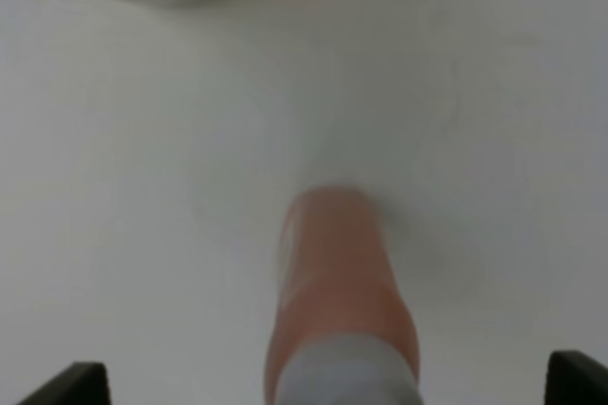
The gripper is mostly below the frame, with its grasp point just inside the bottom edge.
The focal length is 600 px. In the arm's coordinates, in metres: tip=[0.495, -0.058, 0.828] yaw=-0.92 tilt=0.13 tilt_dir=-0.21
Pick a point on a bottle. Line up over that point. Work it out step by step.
Bottle: at (339, 291)
Spot straight below the gripper: (330, 389)
Error right in the image ≈ 0.003 m
Error up in the image ≈ 0.017 m
Image right, in the arm's axes = (cos(yaw), sin(yaw)) = (cos(-0.92), sin(-0.92)) = (0.606, -0.796)
Image up, in the arm's axes = (-sin(yaw), cos(yaw)) = (0.796, 0.606)
Move = error right * image right + error up * image up = 0.003 * (0.606, -0.796) + 0.017 * (0.796, 0.606) = (0.015, 0.008) m
New position = tip + move = (0.495, -0.058) + (0.015, 0.008) = (0.510, -0.050) m
Distance to move = sqrt(0.015^2 + 0.008^2) = 0.017 m
Already lined up (within 0.02 m)? 0.017 < 0.02, so yes
